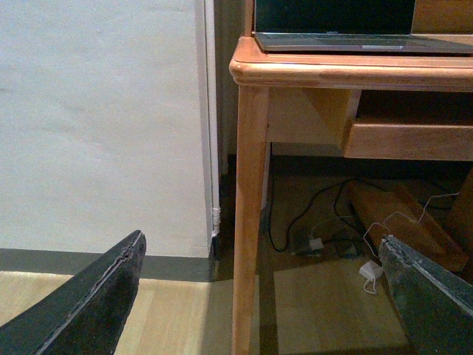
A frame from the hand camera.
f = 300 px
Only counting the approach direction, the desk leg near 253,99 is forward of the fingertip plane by 0.284m.
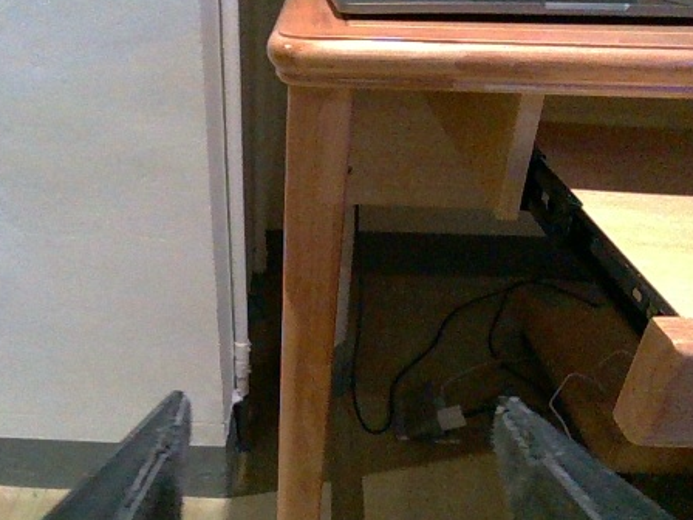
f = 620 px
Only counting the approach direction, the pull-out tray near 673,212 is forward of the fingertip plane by 0.233m.
